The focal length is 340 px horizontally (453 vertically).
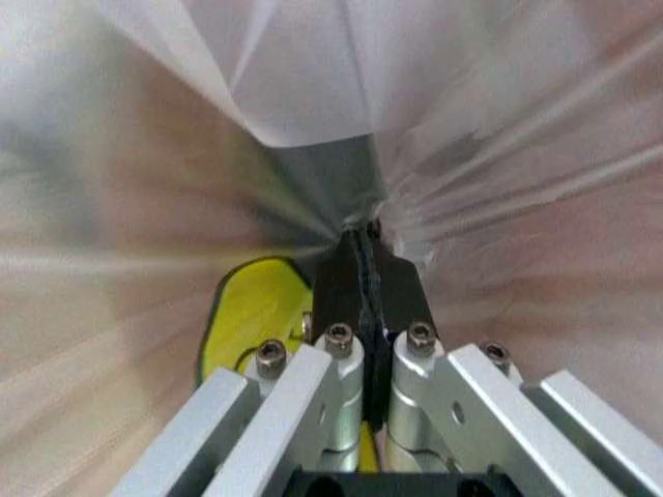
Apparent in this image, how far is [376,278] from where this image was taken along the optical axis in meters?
0.113

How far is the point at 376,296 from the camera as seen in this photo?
0.352 ft

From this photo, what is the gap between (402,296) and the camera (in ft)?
0.355
